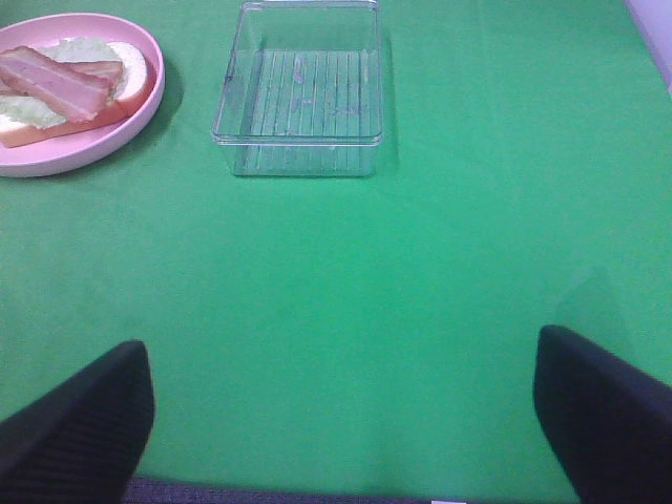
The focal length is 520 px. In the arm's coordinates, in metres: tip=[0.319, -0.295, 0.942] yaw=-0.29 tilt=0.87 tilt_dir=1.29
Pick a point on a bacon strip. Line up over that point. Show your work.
Bacon strip: pixel (76, 95)
Where the gripper would land: (334, 464)
Offset right in the picture ~ -0.223 m
Offset up in the picture ~ 0.300 m
Picture right, in the arm's axes = (cos(yaw), sin(yaw)) = (cos(-0.29), sin(-0.29)) = (0.958, -0.286)
Picture up, in the arm's axes = (-sin(yaw), cos(yaw)) = (0.286, 0.958)
Move = offset right * picture right + offset up * picture up = -0.223 * (0.958, -0.286) + 0.300 * (0.286, 0.958) = (-0.128, 0.351) m
Goal = tip + move = (0.319, -0.295) + (-0.128, 0.351) = (0.191, 0.056) m
Length of the move = sqrt((-0.128)**2 + 0.351**2) = 0.374 m
Lined up before moving (within 0.02 m)? 0.374 >= 0.02, so no
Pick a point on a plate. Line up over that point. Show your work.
Plate: pixel (59, 154)
Where the gripper would land: (334, 464)
Offset right in the picture ~ -0.219 m
Offset up in the picture ~ 0.232 m
Picture right, in the arm's axes = (cos(yaw), sin(yaw)) = (cos(-0.29), sin(-0.29)) = (0.958, -0.286)
Picture up, in the arm's axes = (-sin(yaw), cos(yaw)) = (0.286, 0.958)
Move = offset right * picture right + offset up * picture up = -0.219 * (0.958, -0.286) + 0.232 * (0.286, 0.958) = (-0.143, 0.285) m
Goal = tip + move = (0.319, -0.295) + (-0.143, 0.285) = (0.176, -0.010) m
Length of the move = sqrt((-0.143)**2 + 0.285**2) = 0.319 m
Lined up before moving (within 0.02 m)? 0.319 >= 0.02, so no
